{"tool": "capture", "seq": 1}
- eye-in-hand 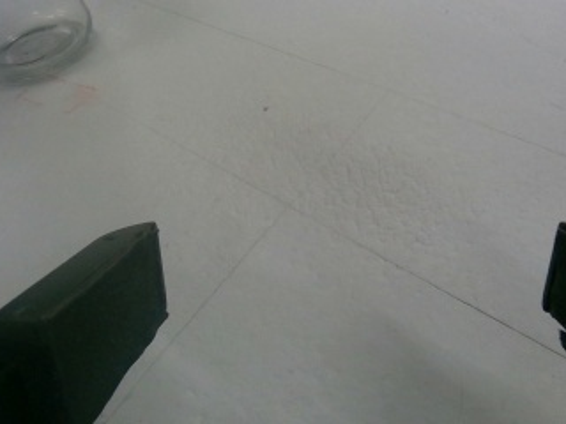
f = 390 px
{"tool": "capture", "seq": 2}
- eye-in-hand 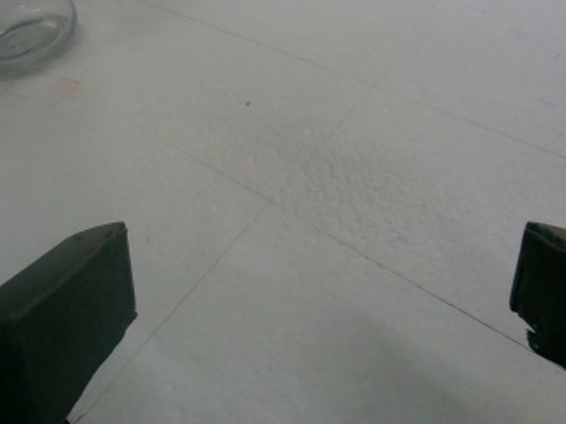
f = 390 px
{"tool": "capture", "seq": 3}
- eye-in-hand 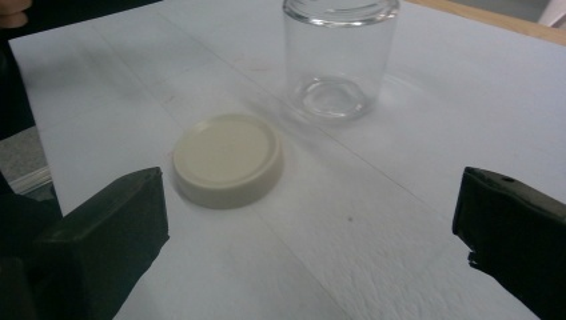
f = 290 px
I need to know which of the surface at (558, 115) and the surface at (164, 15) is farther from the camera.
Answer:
surface at (164, 15)
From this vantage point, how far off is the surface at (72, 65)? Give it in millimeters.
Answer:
354
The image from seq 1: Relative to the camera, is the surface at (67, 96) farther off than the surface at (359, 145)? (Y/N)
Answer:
Y
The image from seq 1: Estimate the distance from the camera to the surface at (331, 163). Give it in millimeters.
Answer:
187
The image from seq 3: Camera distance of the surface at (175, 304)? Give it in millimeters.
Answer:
164
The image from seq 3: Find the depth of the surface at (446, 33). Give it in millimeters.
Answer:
363
